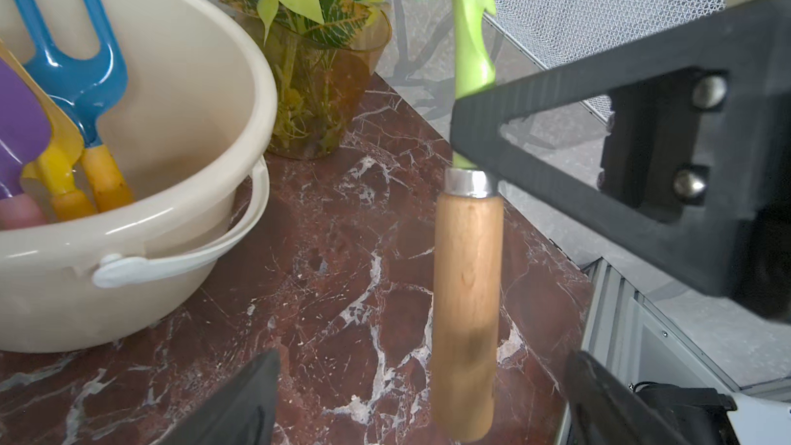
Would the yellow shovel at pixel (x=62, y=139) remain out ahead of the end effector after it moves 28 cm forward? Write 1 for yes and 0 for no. 0
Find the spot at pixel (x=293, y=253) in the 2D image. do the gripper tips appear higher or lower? lower
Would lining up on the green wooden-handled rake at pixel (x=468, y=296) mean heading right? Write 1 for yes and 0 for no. 1
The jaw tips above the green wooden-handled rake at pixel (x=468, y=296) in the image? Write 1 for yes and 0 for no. 0
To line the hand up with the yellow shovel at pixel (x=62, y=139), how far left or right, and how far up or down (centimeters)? 23.3 to the left, then 1.4 up
